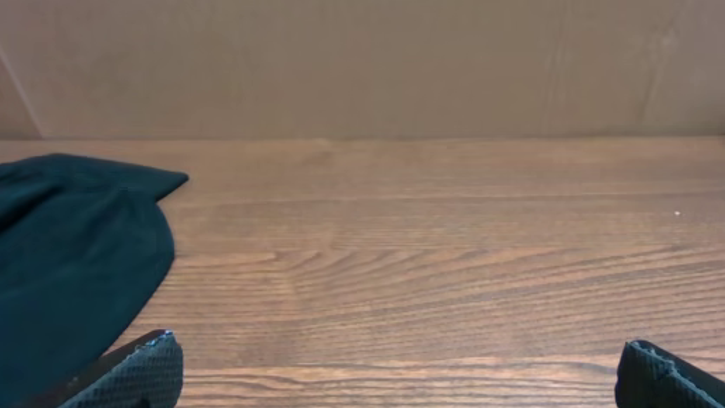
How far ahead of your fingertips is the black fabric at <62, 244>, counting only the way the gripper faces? 24.7 cm
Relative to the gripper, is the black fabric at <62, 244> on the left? Yes
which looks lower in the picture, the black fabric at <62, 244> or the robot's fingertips The robot's fingertips
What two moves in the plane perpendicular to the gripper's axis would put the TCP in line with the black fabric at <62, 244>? Left: 28.2 cm and down: 12.9 cm
